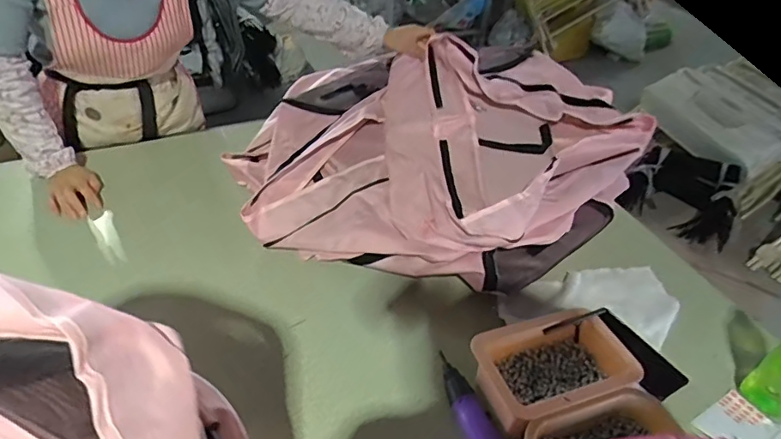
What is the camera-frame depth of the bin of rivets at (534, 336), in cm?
73.8
